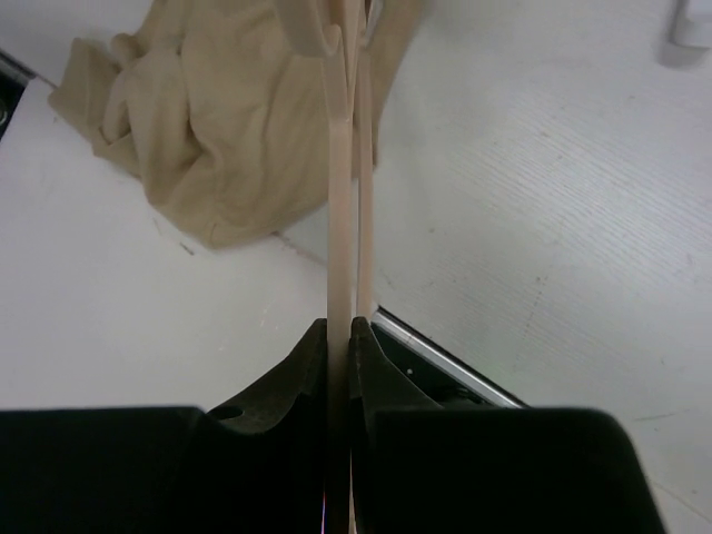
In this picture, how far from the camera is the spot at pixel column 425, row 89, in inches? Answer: Roughly 13.7 in.
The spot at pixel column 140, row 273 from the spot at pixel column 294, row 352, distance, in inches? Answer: I get 13.7 in.
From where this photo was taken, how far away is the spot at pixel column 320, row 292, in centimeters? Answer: Its depth is about 36.7 cm.
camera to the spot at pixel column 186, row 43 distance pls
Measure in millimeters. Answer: 312 mm, roughly.
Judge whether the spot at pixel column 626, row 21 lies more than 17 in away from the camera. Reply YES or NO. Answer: NO
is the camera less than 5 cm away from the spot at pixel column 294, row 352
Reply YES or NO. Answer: NO
